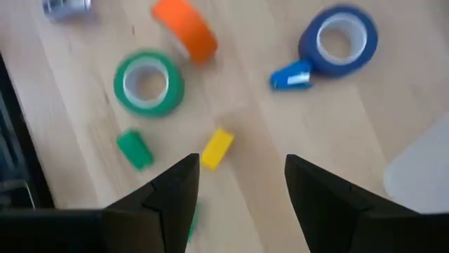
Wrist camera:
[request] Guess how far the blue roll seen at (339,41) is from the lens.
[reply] 22.1 centimetres.
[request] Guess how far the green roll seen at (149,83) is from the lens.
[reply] 23.1 centimetres.
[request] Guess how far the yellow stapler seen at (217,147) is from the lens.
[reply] 20.9 centimetres.
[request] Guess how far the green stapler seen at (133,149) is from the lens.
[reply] 21.4 centimetres.
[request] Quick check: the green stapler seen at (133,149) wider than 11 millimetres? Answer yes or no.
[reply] Yes.
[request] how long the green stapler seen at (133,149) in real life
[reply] 3.8 centimetres.
